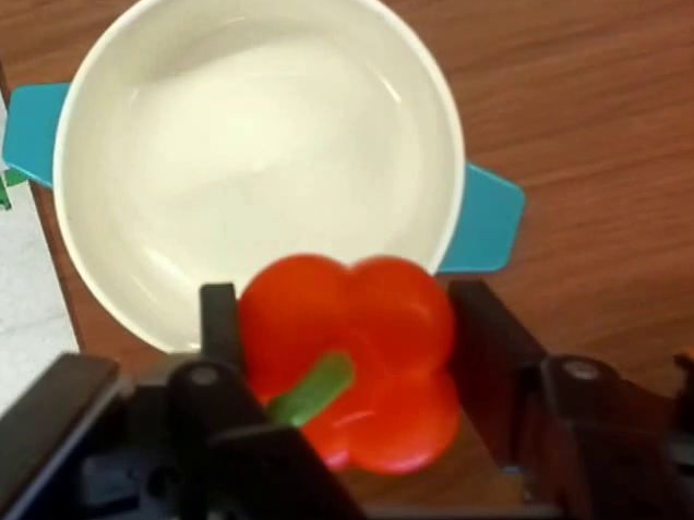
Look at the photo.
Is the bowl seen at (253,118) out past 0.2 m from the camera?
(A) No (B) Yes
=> (B)
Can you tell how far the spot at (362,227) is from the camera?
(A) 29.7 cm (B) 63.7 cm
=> (A)
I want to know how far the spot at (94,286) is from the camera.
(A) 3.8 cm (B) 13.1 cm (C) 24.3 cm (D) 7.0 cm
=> (C)
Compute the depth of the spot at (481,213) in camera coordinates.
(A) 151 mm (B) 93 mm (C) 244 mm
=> (C)
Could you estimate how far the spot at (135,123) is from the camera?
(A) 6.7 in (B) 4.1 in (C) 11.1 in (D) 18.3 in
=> (C)
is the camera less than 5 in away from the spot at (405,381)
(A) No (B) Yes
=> (A)
